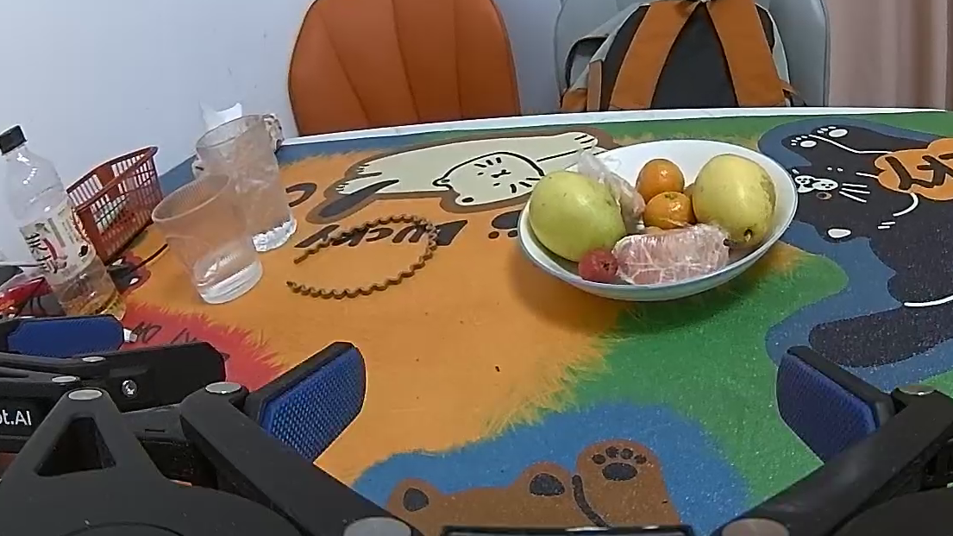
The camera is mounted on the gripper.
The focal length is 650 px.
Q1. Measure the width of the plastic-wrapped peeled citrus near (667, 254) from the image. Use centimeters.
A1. 3.7 centimeters.

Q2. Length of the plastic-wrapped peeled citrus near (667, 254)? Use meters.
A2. 0.076 meters.

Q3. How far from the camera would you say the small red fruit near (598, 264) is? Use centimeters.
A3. 42.8 centimeters.

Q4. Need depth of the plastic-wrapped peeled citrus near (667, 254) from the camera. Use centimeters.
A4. 42.6 centimeters.

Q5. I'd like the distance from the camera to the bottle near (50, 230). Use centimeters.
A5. 46.6 centimeters.

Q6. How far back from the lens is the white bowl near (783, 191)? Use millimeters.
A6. 450 millimeters.

